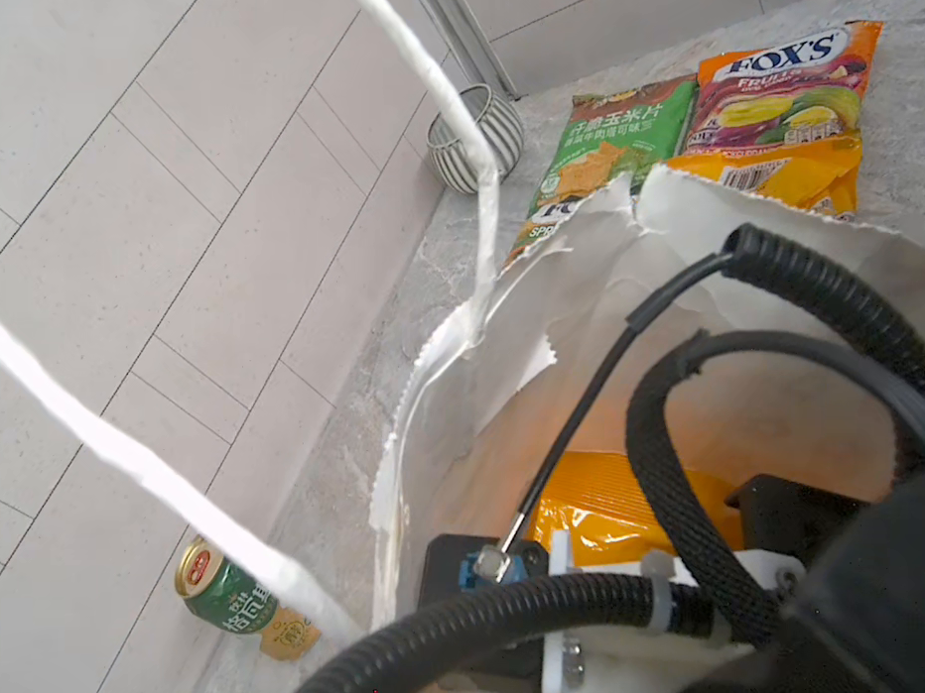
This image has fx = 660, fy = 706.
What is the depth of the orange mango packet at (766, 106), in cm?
55.1
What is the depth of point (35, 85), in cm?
53.4
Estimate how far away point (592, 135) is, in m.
0.669
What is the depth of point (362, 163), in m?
0.763
